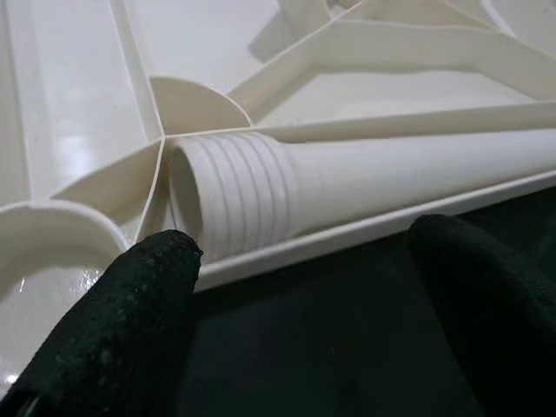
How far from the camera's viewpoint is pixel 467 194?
166mm

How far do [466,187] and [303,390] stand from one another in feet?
0.38

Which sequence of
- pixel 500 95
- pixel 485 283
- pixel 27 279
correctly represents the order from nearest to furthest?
pixel 485 283
pixel 27 279
pixel 500 95

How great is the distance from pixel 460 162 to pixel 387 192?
4.7cm

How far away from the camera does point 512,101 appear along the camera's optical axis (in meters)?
0.27

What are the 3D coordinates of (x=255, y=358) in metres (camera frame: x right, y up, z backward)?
(-0.008, -0.057, -0.131)

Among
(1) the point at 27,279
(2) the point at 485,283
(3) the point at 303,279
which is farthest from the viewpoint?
(3) the point at 303,279

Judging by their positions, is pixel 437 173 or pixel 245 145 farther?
pixel 437 173

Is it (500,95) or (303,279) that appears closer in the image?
(303,279)

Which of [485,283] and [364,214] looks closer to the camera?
[485,283]

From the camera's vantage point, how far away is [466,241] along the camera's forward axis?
0.08m

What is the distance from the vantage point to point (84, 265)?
121 millimetres

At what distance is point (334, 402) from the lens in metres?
0.13

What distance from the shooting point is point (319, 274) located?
6.15 inches

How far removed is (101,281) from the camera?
0.221 feet

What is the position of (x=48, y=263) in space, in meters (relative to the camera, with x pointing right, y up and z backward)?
(-0.078, -0.020, -0.119)

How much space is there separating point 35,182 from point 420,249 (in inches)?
5.81

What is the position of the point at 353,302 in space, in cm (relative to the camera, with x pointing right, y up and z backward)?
(3.3, -4.2, -15.4)

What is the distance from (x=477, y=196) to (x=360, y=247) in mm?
62

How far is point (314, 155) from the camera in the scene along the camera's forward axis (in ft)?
0.44

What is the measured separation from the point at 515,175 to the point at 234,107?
148mm

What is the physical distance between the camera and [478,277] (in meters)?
0.07

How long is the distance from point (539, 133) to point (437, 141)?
0.08 meters
